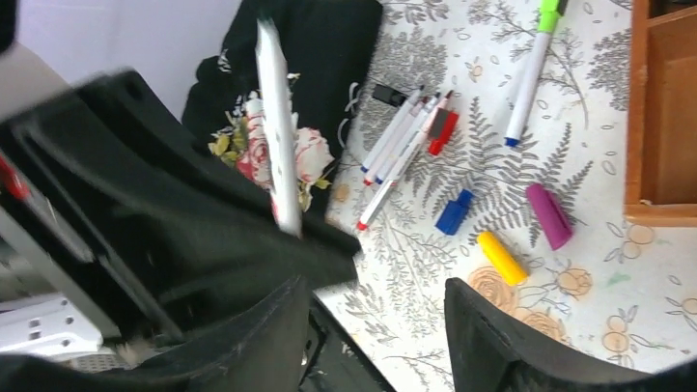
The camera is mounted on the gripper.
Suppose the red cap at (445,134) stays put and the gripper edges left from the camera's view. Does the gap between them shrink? no
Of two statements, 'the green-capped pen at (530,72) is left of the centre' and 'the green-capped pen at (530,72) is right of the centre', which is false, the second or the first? the first
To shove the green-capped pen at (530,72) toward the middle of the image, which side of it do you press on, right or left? right
